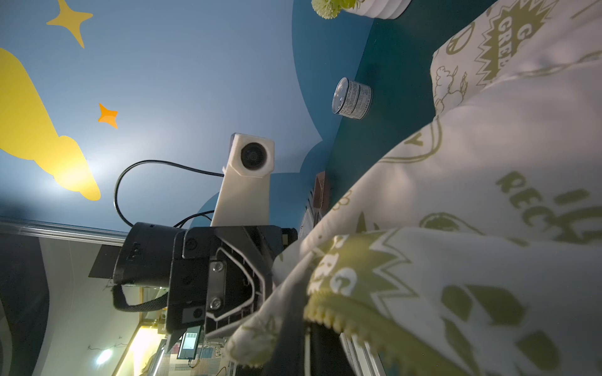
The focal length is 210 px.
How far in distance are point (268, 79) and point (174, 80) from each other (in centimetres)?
25.2

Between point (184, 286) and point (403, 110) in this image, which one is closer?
point (184, 286)

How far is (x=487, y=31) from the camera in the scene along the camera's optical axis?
0.678 feet

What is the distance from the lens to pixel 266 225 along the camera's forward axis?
0.157 metres

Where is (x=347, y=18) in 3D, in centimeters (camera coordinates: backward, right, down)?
(-57.6, 12.2, -39.7)

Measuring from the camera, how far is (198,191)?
27.56 inches

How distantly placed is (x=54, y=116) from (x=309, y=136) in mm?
696

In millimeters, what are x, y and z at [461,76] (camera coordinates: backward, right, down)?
(-234, 175, -100)

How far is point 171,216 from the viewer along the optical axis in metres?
0.720

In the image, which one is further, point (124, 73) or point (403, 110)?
point (124, 73)

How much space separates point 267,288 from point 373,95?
17.52 inches

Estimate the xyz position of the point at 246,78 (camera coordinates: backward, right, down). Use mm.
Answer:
(-595, -160, -250)

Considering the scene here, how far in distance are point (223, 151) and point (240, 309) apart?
1.959 ft

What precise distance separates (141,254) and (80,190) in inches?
27.88

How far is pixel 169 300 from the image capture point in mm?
141

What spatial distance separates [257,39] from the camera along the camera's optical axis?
56.3cm

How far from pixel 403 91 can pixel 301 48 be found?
0.346 m

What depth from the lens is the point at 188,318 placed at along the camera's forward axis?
0.141 m

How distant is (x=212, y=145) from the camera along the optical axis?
0.650 metres

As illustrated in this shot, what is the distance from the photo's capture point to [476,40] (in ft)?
0.711

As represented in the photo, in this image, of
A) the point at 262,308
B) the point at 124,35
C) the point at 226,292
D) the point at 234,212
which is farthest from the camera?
the point at 124,35

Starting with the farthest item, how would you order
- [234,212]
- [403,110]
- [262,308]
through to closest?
[403,110], [234,212], [262,308]

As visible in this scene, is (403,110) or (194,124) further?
(194,124)
